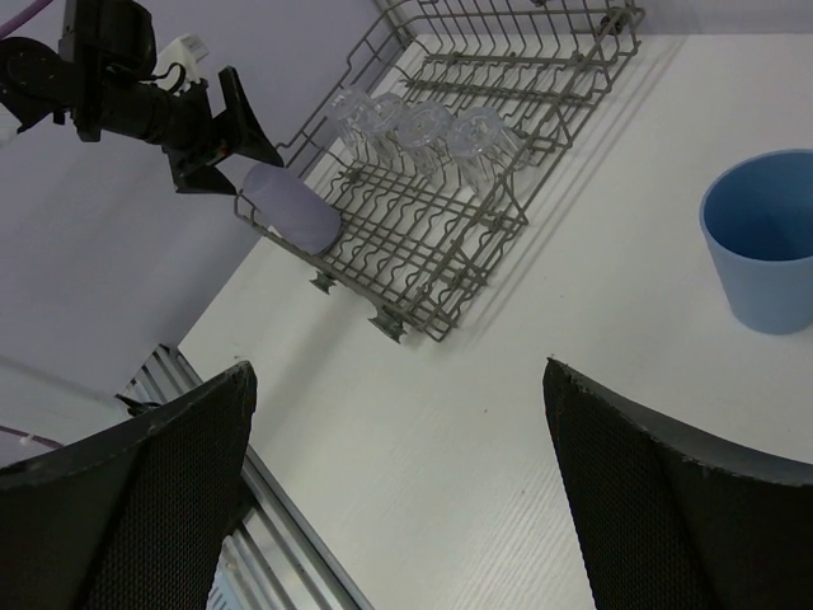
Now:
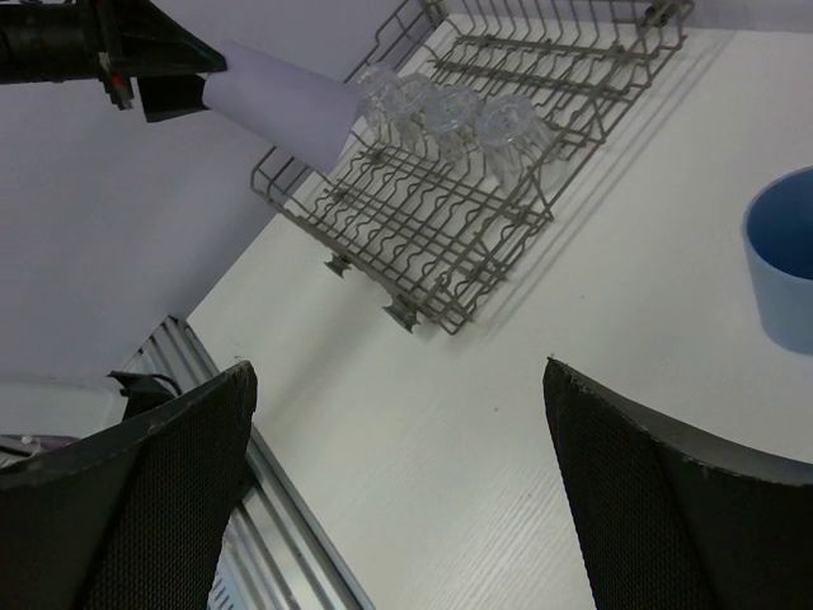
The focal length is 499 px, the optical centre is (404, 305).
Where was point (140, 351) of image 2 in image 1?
[133, 381]
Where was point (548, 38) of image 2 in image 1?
[512, 52]
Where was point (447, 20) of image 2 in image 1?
[416, 41]
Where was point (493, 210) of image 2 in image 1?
[469, 218]
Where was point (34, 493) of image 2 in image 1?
on the gripper
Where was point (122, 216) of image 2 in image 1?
[109, 249]
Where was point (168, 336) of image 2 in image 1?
[160, 365]
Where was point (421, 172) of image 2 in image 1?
[399, 187]
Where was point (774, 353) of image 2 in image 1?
[744, 335]
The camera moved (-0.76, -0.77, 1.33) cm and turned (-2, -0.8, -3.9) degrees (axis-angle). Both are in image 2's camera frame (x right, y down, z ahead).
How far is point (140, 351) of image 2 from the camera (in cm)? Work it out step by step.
In image 1: (133, 381)
Lens distortion: small
With the camera's turn undone = (133, 381) rotated by (2, 0.8, 3.9) degrees = (139, 345)
Parallax in y = 345 − 351 = -6 px, too small to triangulate
Estimated depth ≈ 84.6 cm
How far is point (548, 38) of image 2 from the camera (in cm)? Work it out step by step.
In image 1: (512, 52)
Lens distortion: small
With the camera's turn undone = (512, 52) rotated by (2, 0.8, 3.9) degrees = (539, 37)
Parallax in x = 539 − 548 = -9 px, too small to triangulate
Estimated depth ≈ 68.8 cm
